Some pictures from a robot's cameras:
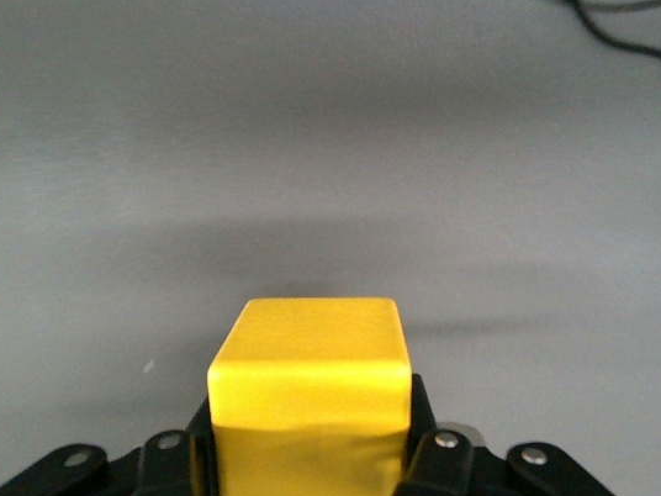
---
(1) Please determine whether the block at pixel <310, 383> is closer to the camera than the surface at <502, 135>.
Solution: Yes.
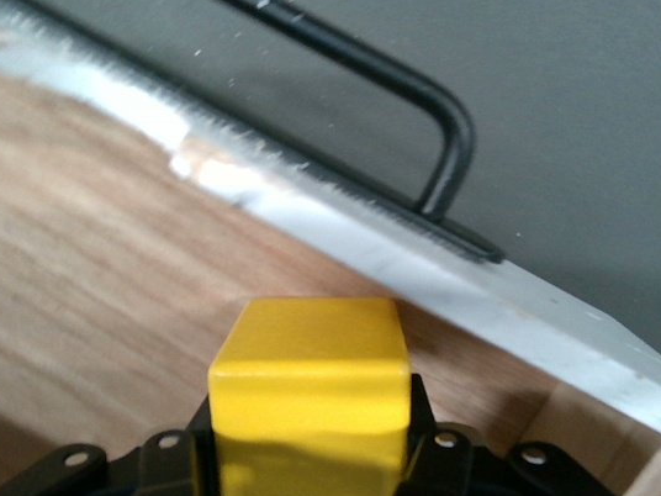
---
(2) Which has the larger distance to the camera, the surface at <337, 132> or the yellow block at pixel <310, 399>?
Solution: The surface at <337, 132>.
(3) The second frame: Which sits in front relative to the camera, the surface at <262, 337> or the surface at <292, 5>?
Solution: The surface at <262, 337>.
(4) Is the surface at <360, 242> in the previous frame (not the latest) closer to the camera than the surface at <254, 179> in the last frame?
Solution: No.
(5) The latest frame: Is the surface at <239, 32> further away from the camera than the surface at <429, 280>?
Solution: Yes.
